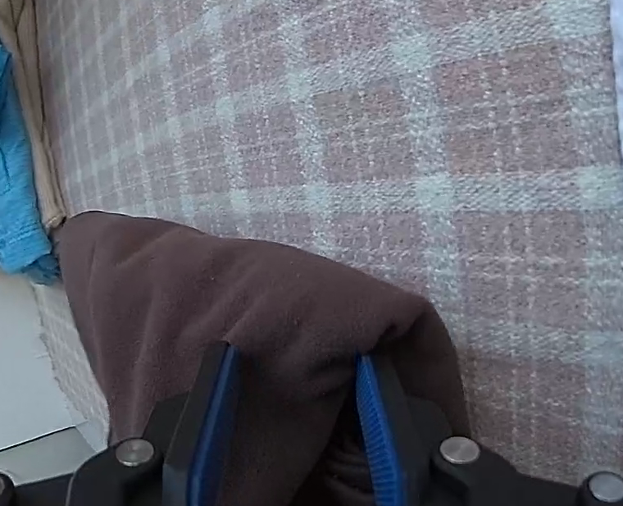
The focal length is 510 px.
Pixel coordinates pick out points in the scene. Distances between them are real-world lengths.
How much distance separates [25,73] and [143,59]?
9.69 inches

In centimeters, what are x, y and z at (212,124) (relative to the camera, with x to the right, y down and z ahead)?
(-4.1, -5.4, 20.4)

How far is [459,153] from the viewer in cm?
12.4

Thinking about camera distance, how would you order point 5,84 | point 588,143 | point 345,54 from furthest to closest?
point 5,84 > point 345,54 > point 588,143

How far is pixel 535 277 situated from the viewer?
0.116 m

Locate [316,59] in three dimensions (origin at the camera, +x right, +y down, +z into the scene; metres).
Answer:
(0.002, -0.061, 0.152)

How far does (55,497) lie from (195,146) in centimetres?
17.5

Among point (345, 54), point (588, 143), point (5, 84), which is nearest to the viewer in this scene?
point (588, 143)

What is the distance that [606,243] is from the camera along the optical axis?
10.0 centimetres

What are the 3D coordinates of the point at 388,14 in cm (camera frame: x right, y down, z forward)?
(2.2, -6.6, 12.8)

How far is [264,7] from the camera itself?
0.164 metres

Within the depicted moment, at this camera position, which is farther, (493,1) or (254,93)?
(254,93)

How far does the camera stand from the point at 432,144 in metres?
0.129

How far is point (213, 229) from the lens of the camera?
0.223 m

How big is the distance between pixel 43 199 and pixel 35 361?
1.358ft

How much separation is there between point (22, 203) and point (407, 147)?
1.231ft

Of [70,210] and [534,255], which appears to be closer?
[534,255]

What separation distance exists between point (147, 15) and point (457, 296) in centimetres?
20.4

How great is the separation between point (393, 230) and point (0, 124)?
394 mm

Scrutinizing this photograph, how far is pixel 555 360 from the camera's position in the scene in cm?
11.6

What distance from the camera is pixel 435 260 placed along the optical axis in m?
0.138

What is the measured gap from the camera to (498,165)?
116 millimetres
